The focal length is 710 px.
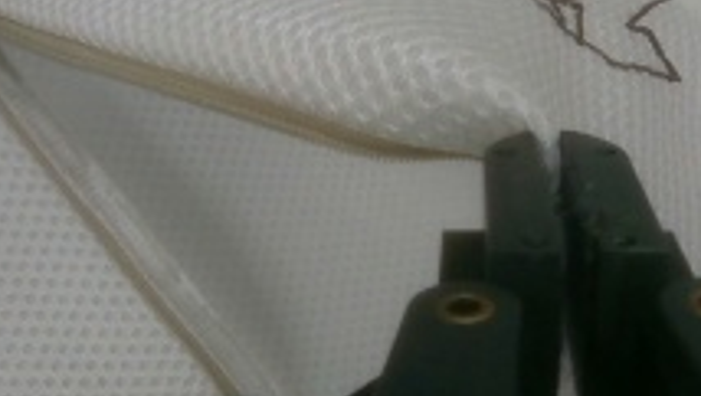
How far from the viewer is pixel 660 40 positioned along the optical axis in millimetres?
210

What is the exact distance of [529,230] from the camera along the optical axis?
78 mm

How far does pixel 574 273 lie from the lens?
0.269 ft

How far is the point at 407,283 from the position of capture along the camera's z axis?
170 millimetres

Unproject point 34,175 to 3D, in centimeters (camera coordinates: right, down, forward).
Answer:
(-7.1, -0.6, 17.8)

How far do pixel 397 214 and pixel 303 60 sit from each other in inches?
2.46

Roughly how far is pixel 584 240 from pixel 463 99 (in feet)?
0.108

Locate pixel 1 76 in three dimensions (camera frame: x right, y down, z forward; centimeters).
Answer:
(-8.0, -2.9, 18.2)

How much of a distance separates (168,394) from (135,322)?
0.018 meters

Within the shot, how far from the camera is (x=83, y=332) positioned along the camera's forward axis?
0.166 meters

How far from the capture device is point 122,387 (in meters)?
0.159

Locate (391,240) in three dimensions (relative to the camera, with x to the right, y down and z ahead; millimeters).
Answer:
(10, 10, 172)

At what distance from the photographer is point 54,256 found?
0.567ft

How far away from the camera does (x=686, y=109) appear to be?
19.6cm

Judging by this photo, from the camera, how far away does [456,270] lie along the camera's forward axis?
3.31 inches

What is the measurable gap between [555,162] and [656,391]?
0.036 m
